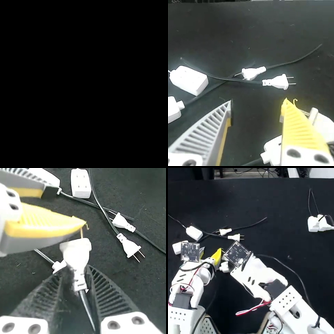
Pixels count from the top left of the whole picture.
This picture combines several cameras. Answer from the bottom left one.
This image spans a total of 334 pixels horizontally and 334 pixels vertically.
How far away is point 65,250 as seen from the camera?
0.113 meters

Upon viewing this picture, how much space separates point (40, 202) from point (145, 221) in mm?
177

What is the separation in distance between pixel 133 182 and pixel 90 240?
0.158 m

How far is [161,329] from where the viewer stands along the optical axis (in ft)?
0.664

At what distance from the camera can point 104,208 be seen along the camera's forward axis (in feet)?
0.848

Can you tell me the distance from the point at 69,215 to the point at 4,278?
128 millimetres

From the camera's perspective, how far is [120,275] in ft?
0.733

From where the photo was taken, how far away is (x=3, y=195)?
8.0 cm

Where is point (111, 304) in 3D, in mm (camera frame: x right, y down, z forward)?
(16, 30, 87)

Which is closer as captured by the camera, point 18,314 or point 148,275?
point 18,314

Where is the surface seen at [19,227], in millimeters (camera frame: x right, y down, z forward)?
(-33, -12, 82)

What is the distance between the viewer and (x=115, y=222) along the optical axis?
24.6 centimetres

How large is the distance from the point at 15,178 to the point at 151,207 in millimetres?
241

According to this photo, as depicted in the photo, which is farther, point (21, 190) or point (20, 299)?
point (20, 299)

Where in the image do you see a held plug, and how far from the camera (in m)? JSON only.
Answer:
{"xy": [75, 252], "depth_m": 0.111}

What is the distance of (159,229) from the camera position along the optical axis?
26.5 cm

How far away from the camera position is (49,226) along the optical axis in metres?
0.098

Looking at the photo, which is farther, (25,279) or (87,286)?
(25,279)
